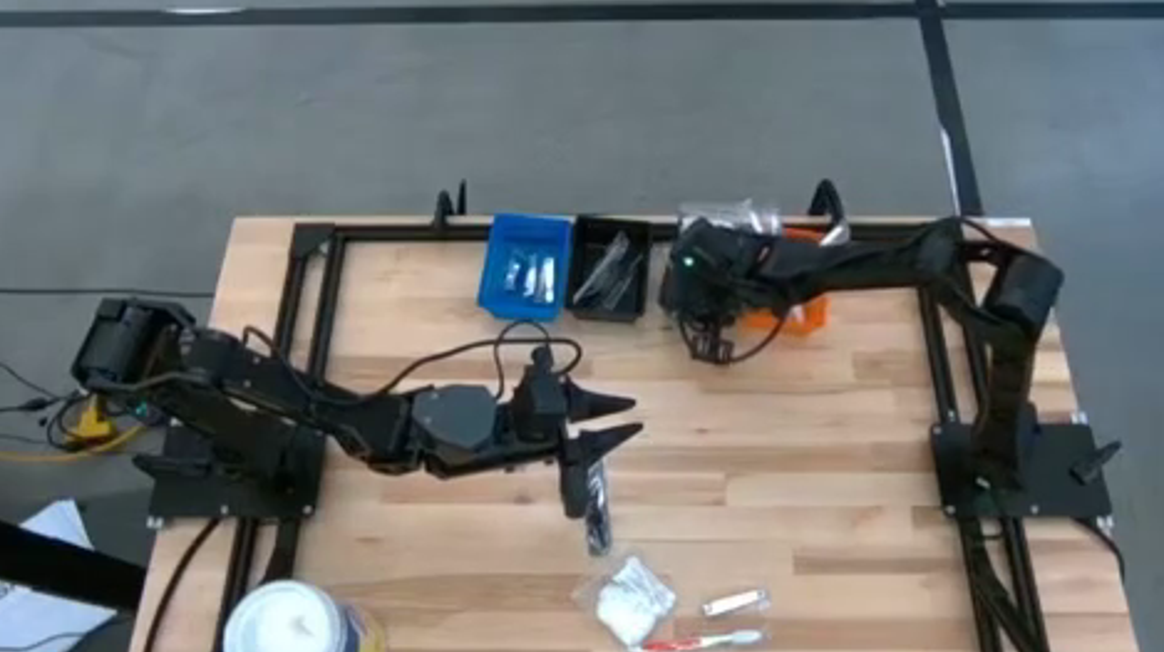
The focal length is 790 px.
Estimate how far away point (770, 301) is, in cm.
88.3
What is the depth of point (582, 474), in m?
0.76
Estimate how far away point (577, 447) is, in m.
0.78
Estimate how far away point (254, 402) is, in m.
0.71
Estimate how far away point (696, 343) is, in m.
1.03
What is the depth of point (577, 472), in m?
0.76
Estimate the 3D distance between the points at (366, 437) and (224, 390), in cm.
13.0
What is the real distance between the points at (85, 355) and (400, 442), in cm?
27.3
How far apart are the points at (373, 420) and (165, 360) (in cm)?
19.1
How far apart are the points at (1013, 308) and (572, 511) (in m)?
0.45
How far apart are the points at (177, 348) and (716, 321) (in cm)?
62.5
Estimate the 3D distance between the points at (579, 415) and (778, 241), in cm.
29.7
